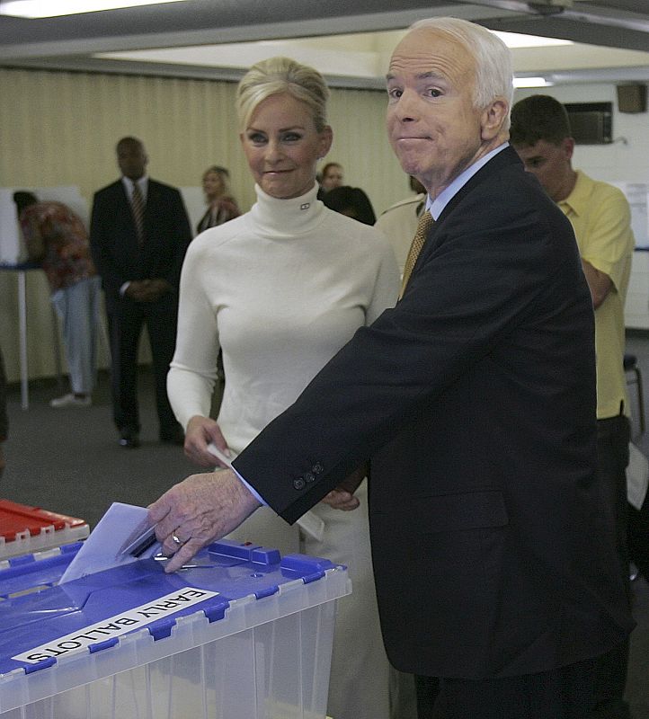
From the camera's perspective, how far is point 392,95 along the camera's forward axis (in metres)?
1.63

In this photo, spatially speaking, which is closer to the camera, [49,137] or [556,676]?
[556,676]

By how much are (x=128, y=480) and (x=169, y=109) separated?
16.2 feet

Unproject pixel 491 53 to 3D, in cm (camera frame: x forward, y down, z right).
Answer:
(156, -42, 23)

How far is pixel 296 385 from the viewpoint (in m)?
2.22

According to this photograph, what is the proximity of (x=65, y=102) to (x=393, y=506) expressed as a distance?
845 cm

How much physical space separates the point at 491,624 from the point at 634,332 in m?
10.8

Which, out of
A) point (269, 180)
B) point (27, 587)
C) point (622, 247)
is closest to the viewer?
point (27, 587)

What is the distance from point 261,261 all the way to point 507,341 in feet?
2.95

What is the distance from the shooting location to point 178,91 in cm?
1012

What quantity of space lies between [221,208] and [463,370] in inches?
291

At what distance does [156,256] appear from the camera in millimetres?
7102

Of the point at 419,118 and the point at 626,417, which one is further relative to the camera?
the point at 626,417

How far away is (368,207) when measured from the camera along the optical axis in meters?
4.65

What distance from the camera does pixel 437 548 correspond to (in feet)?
5.01

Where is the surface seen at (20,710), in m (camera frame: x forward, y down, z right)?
(1.17, 0.36, -0.32)

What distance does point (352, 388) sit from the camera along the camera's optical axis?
57.2 inches

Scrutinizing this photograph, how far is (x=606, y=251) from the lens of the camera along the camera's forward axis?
325cm

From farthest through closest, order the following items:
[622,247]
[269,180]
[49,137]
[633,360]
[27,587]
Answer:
[49,137], [633,360], [622,247], [269,180], [27,587]

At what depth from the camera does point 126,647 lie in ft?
4.06

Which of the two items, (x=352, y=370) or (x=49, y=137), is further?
(x=49, y=137)

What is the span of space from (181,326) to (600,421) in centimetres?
137

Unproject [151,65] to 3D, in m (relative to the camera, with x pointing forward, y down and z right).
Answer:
(8.87, -2.31, -1.36)
